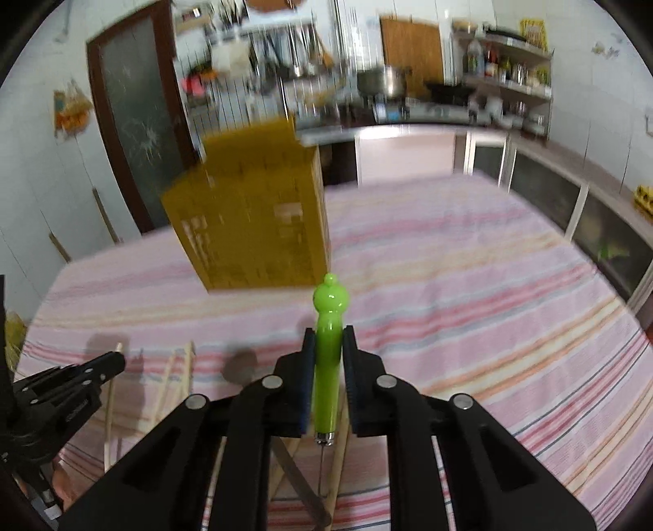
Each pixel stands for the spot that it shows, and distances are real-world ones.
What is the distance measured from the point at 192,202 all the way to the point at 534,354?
0.34m

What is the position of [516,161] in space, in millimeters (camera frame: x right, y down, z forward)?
(1051, -591, 1003)

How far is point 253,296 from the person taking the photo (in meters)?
0.27

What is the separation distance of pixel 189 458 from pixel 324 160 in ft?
3.75

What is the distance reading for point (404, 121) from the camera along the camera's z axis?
0.93 metres

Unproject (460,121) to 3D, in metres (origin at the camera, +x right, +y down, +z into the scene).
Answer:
(0.674, -0.739, 0.981)

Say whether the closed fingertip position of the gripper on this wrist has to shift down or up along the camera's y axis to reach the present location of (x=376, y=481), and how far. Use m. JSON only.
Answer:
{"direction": "down", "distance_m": 0.104}

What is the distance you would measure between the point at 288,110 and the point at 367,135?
590 millimetres

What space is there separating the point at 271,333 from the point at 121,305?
25.1cm

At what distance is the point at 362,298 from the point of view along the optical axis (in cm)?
24.3

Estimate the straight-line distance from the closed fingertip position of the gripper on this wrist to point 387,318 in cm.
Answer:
10.7

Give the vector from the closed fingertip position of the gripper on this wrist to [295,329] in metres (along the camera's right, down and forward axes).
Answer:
(-0.030, 0.019, 0.095)

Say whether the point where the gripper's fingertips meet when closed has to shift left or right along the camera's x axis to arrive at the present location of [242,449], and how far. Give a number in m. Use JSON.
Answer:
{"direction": "left", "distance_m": 0.021}

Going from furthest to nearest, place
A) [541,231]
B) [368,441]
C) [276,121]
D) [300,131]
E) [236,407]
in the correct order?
1. [300,131]
2. [541,231]
3. [276,121]
4. [368,441]
5. [236,407]

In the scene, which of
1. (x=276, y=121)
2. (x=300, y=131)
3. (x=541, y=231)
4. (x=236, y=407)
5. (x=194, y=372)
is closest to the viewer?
(x=236, y=407)

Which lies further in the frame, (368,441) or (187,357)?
(187,357)

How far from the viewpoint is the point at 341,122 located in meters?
1.05

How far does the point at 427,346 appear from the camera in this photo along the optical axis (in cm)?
19.4

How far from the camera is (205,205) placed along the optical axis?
0.20 m

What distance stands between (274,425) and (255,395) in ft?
0.04

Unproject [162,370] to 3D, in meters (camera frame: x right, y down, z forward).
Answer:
(-0.165, 0.102, 0.197)

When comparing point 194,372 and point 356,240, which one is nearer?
point 194,372

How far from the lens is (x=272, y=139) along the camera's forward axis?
0.772 ft

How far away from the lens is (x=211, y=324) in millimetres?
239

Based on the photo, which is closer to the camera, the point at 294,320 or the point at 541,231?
the point at 294,320

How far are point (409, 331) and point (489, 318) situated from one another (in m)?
0.08

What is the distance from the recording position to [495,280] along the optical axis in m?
0.23
